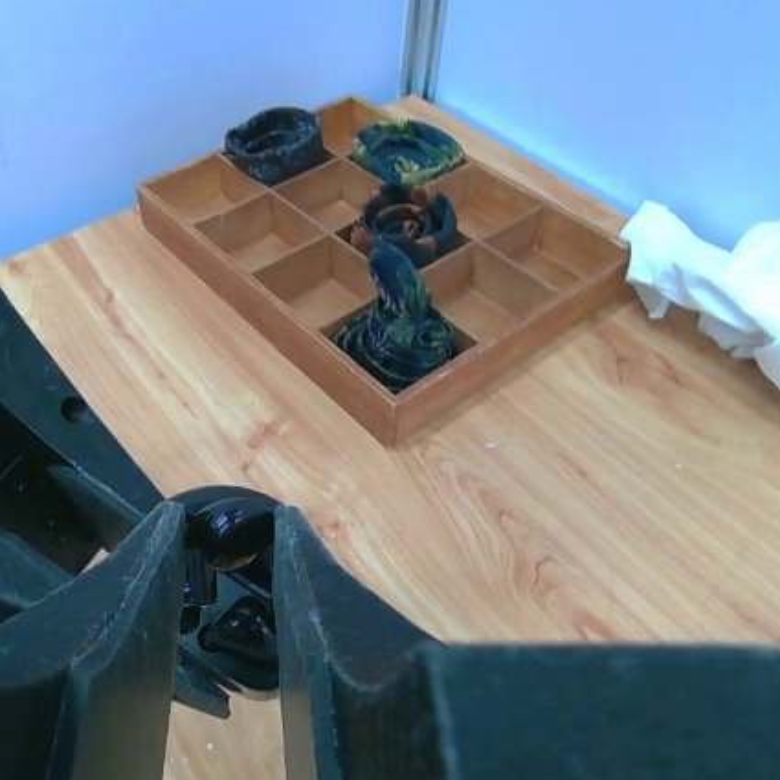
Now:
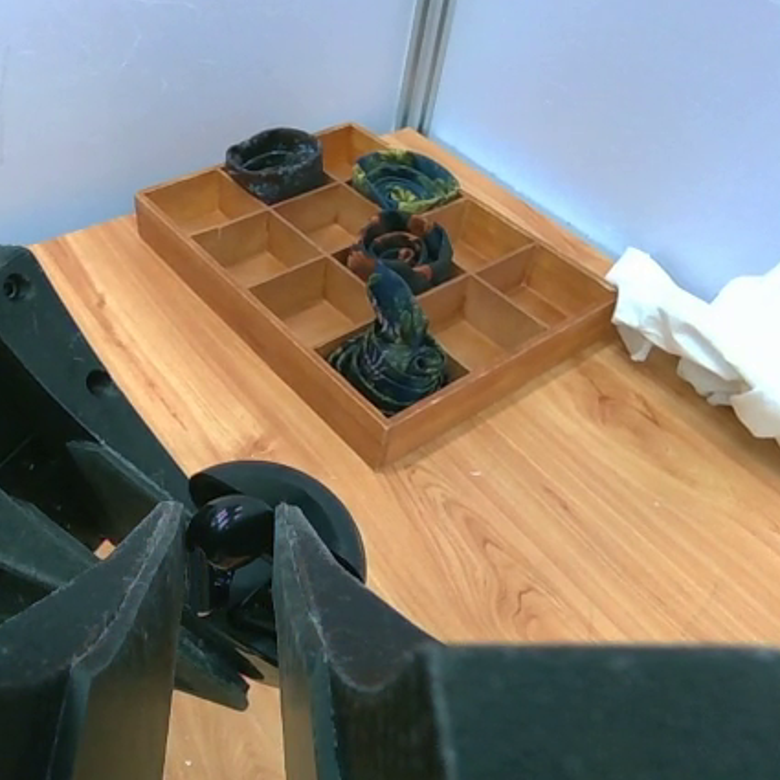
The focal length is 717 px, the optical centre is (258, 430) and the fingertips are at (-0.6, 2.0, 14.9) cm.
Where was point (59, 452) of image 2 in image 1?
[44, 474]
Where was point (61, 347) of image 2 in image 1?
[34, 378]
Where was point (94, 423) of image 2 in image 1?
[70, 450]
